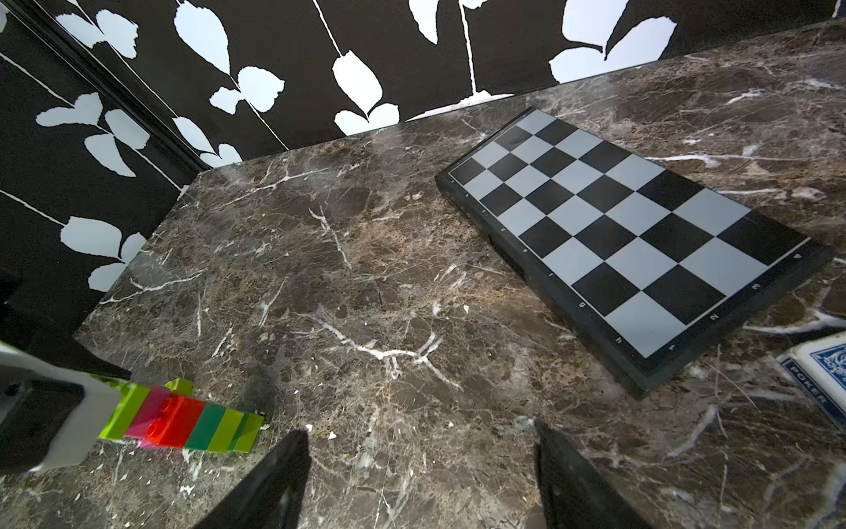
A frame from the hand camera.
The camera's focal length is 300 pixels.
### What's the distance to the checkered board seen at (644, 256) from the camera position?
Options: 9 in | 4 in | 13 in | 6 in
9 in

### How far left or right of the fingertips is the checkered board?
Options: right by 7 in | left by 7 in
right by 7 in

